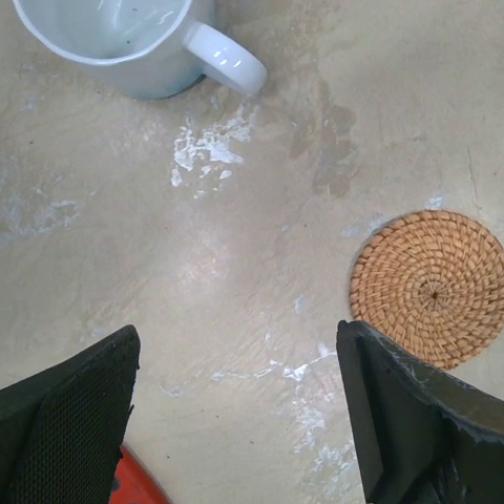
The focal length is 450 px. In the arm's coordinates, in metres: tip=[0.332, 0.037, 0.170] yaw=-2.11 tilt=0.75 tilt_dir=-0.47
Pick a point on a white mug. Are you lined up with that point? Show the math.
White mug: pixel (103, 34)
Spot straight below the gripper: (270, 274)
Error right in the image ≈ -0.107 m
Error up in the image ≈ 0.154 m
Image right, in the arm's axes = (cos(yaw), sin(yaw)) = (cos(-2.11), sin(-2.11)) = (-0.513, -0.858)
Image up, in the arm's axes = (-sin(yaw), cos(yaw)) = (0.858, -0.513)
Move = error right · image right + error up · image up = -0.107 · (-0.513, -0.858) + 0.154 · (0.858, -0.513) = (0.187, 0.013) m
Target = tip + move = (0.332, 0.037) + (0.187, 0.013) = (0.519, 0.050) m
Distance to move = √(0.187² + 0.013²) = 0.187 m
Lined up (within 0.02 m)? 0.187 ≥ 0.02, so no
